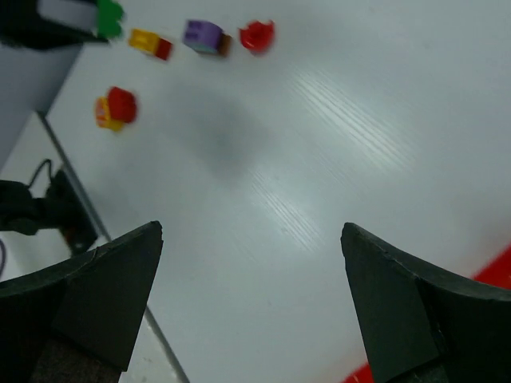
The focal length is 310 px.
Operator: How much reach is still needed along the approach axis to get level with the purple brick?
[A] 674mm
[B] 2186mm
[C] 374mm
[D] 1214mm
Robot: C
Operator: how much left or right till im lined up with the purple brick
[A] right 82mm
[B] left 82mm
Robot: B
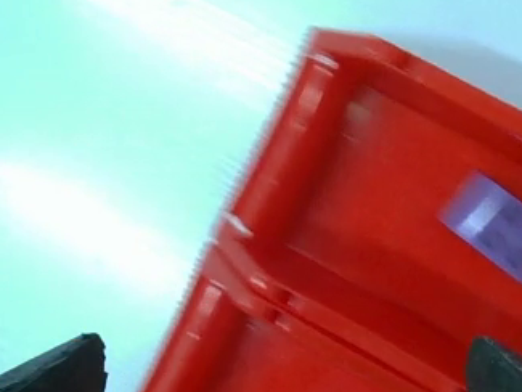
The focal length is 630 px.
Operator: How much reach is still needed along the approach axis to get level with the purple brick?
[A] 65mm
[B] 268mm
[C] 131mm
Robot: C
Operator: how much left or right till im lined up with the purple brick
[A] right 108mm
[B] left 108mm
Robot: A
